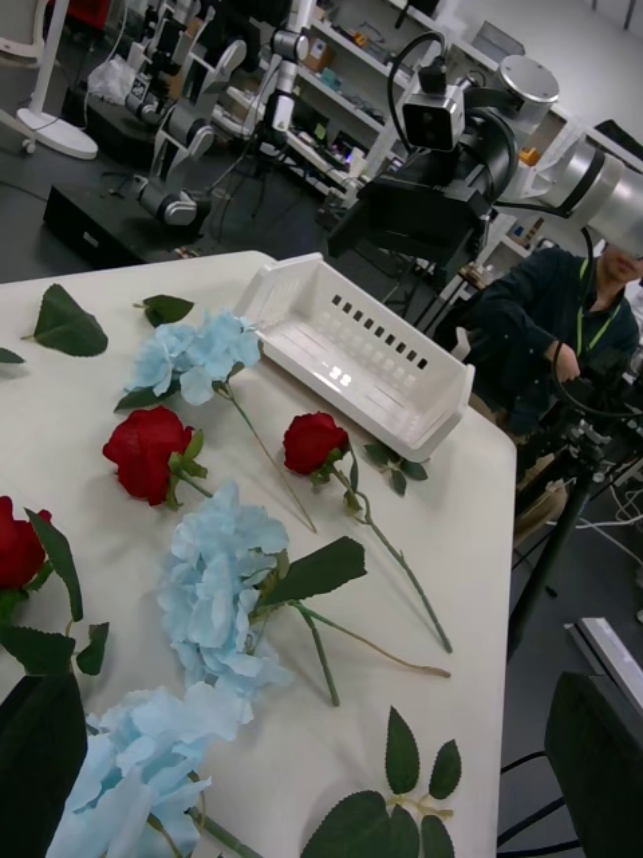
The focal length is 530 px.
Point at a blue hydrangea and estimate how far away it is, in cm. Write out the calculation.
Location: (217, 346)
Opposite edges: (133, 378), (258, 343)
Apparent size = sqrt((258 - 133)^2 + (378 - 343)^2) = 130 px
Real size: about 13.9 cm
Depth = focal length * real size / apparent size = 530 * 13.9 / 130 = 56.7 cm
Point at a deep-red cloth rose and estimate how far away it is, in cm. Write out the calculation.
Location: (141, 451)
Opposite edges: (126, 490), (164, 407)
Apparent size = sqrt((164 - 126)^2 + (490 - 407)^2) = 91 px
Real size: about 8.3 cm
Depth = focal length * real size / apparent size = 530 * 8.3 / 91 = 48.3 cm
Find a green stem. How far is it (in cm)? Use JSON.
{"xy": [344, 480], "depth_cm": 64.6}
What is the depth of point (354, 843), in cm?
35.0
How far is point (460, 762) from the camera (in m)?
0.419
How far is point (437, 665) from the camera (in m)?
0.528
